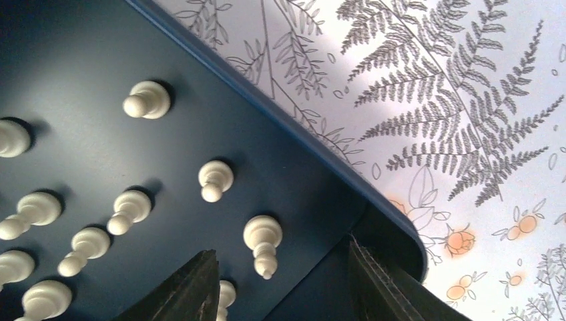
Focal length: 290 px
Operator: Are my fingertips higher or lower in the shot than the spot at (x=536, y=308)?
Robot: Higher
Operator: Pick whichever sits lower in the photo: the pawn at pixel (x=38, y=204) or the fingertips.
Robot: The fingertips
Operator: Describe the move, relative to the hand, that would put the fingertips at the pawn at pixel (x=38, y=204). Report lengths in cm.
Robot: Left by 11.2 cm, then up by 0.1 cm, then forward by 3.1 cm
